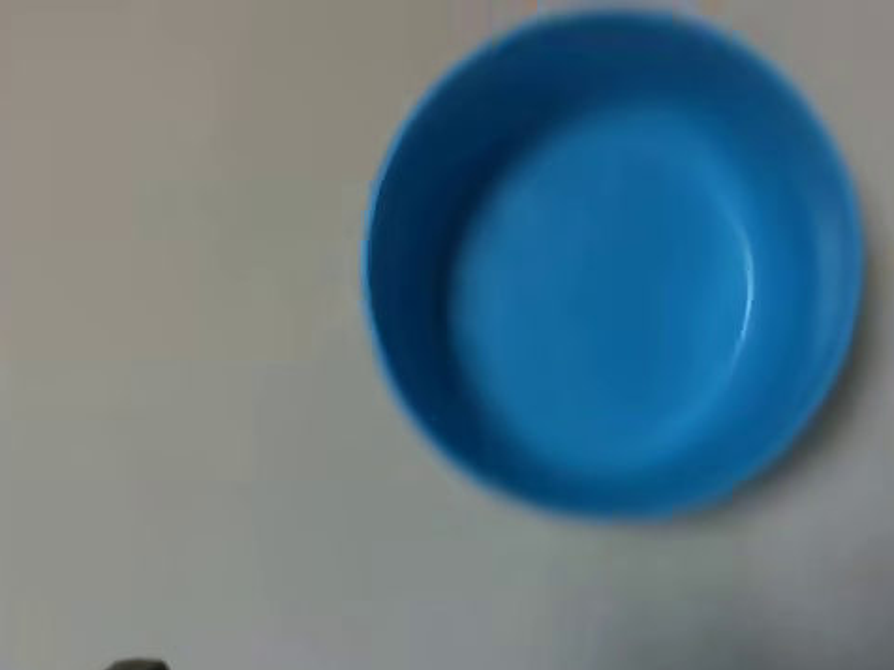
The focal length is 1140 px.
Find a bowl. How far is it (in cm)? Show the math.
Position in the image: (615, 243)
Edges: (365, 251), (860, 276)
Apparent size = sqrt((860 - 365)**2 + (276 - 251)**2) = 496 px
Real size ~ 11.9 cm
Distance from the camera = focal length * real size / apparent size = 1140 * 11.9 / 496 = 27.4 cm
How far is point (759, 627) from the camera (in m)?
0.311
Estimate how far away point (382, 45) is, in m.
0.309
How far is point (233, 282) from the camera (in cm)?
30.9
